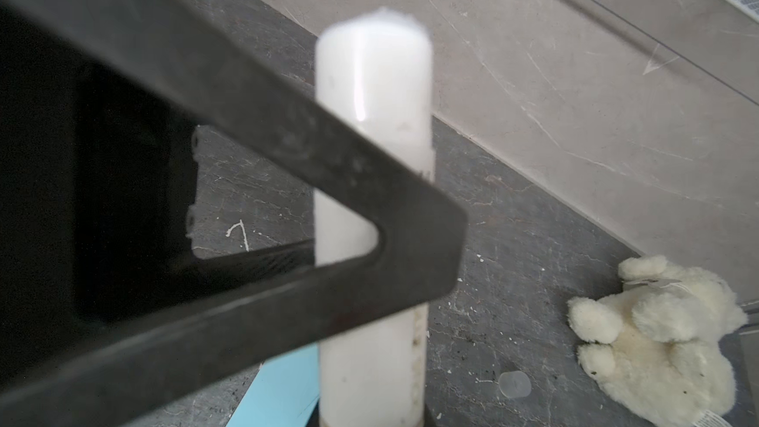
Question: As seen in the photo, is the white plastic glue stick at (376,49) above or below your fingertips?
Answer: above

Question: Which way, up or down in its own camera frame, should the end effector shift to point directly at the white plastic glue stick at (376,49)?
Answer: up

